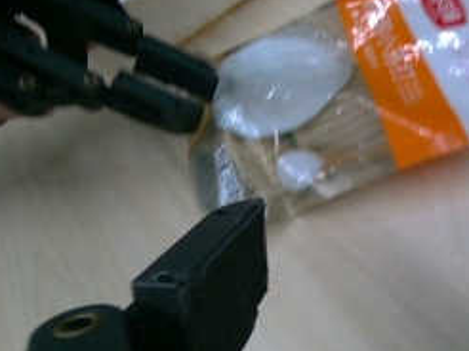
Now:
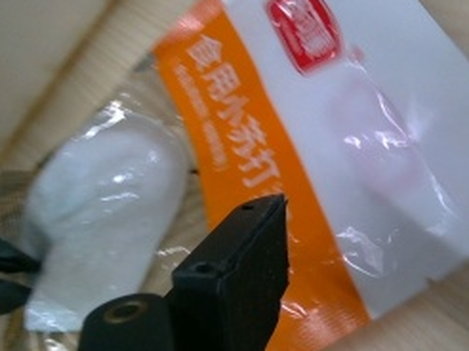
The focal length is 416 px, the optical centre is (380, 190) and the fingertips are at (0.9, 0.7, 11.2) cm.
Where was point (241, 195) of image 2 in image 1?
[387, 84]
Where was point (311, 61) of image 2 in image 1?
[444, 24]
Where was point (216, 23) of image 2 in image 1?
out of view
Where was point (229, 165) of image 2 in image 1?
[381, 68]
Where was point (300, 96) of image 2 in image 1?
[435, 40]
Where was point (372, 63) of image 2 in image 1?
out of view
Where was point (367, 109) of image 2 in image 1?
out of view
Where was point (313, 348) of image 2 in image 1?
[435, 153]
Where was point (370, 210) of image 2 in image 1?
out of view
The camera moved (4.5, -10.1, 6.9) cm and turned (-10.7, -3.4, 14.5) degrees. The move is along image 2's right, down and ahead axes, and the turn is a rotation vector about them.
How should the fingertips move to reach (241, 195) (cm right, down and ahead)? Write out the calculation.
In image 1: (387, 84)
Lens distortion: small
Corrected for the turn = (387, 84) rotated by (10.7, 3.4, -14.5) degrees = (374, -5)
Shift in y = -5 - 195 = -200 px
Pixels from centre = -5 - 190 = -195 px
Depth = (focal length × move down - pixels from centre × move ahead) / shift = (416 × (-10.1) - (-195) × 6.9) / (-200) = (-4201.6 - (-1345.5)) / (-200) = -2856.1 / (-200) = 14.3 cm
Right of the camera = (x - centre x) × depth / focal length = (241 - 380) × 14.3 / 416 = -4.8 cm
Down from the camera = (y - centre y) × depth / focal length = (195 - 190) × 14.3 / 416 = 0.2 cm
From the fingertips = (right, down, depth) - fingertips = (-4.8, 0.2, 14.3) - (0.9, 0.7, 11.2) = (-5.7, -0.5, 3.1) cm
Between the fingers? no
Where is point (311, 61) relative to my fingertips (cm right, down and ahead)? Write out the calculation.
In image 1: (444, 24)
Lens distortion: small
Corrected for the turn = (444, 24) rotated by (10.7, 3.4, -14.5) degrees = (418, -92)
Shift in y = -92 - 61 = -153 px
Pixels from centre = -92 - 190 = -282 px
Depth = (focal length × move down - pixels from centre × move ahead) / shift = (416 × (-10.1) - (-282) × 6.9) / (-153) = (-4201.6 - (-1945.8)) / (-153) = -2255.8 / (-153) = 14.7 cm
Right of the camera = (x - centre x) × depth / focal length = (311 - 380) × 14.7 / 416 = -2.4 cm
Down from the camera = (y - centre y) × depth / focal length = (61 - 190) × 14.7 / 416 = -4.6 cm
From the fingertips = (right, down, depth) - fingertips = (-2.4, -4.6, 14.7) - (0.9, 0.7, 11.2) = (-3.3, -5.3, 3.5) cm
Between the fingers? no
